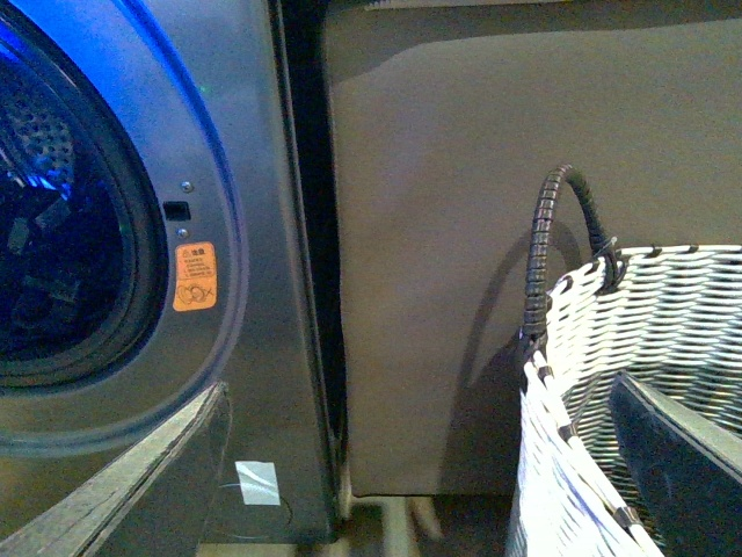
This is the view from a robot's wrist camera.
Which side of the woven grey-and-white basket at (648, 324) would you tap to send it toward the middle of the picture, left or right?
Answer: right
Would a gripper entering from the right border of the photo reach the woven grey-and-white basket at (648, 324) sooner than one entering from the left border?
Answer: yes
